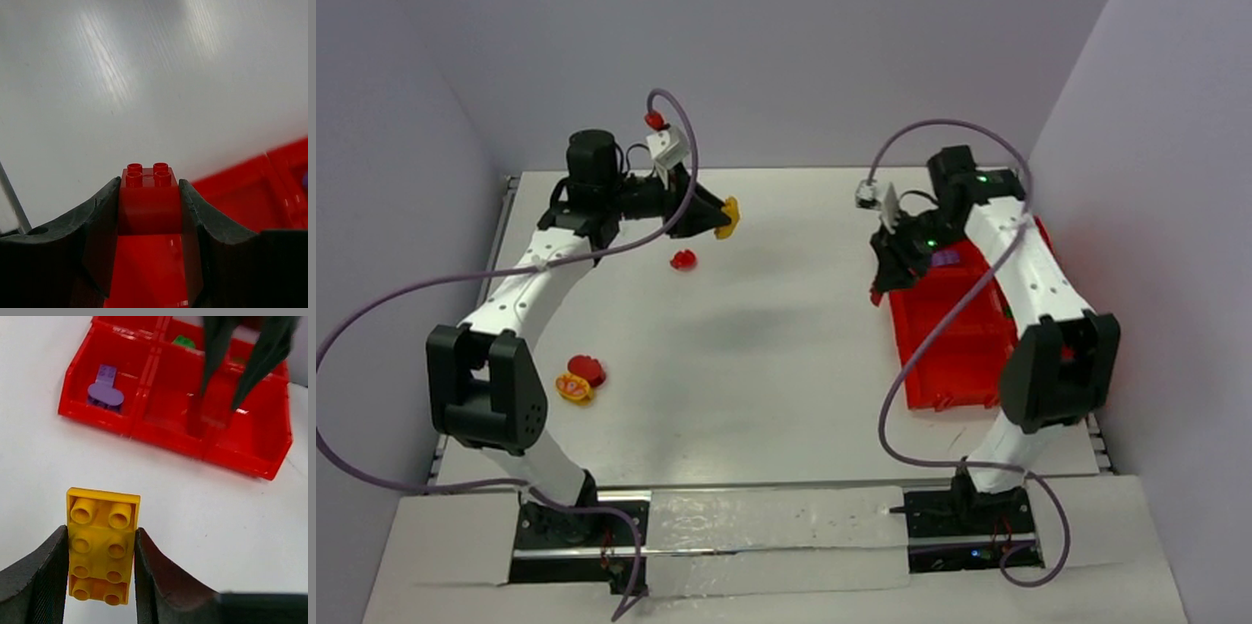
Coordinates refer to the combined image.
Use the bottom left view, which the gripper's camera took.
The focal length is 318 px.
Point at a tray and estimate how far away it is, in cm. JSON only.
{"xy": [181, 441], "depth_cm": 49.8}
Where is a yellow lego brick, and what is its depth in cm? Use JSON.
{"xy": [102, 542], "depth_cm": 14.3}
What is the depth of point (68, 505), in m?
0.136
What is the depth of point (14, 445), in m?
0.489
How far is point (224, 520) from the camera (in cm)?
48.4
